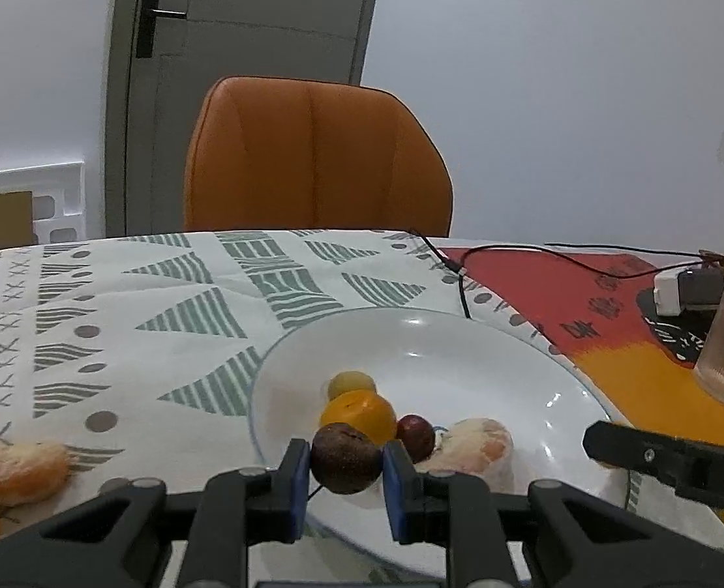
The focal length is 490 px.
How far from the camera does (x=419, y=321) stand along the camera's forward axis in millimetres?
316

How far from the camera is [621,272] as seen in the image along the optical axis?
65.3 centimetres

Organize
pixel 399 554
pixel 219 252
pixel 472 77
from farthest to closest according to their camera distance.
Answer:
pixel 472 77 > pixel 219 252 > pixel 399 554

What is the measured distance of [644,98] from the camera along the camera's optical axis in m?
0.746

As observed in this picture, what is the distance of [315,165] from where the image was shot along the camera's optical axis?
78.0 centimetres

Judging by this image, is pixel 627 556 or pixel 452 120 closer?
pixel 627 556

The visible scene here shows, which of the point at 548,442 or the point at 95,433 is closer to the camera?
the point at 95,433

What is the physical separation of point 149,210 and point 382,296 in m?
1.369

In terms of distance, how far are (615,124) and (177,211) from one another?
1.364 meters

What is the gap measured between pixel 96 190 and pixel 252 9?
0.785 m

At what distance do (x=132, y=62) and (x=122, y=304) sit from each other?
1327 millimetres

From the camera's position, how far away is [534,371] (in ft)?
0.978

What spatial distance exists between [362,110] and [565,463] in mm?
695

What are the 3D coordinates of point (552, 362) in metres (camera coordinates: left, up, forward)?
(-0.124, -0.043, 0.297)

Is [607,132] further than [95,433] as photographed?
Yes

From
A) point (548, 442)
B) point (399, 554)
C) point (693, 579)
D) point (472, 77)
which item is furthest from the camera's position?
point (472, 77)

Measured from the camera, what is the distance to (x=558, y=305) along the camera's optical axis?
0.495m

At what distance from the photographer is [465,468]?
0.221 metres

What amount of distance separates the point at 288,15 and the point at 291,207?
106.3 centimetres

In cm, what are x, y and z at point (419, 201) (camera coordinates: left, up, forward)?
(-9.9, 15.9, 82.3)

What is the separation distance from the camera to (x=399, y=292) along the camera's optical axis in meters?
0.428

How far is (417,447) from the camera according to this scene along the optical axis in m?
0.235

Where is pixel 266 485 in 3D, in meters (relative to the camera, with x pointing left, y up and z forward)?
(0.021, -0.042, 0.100)
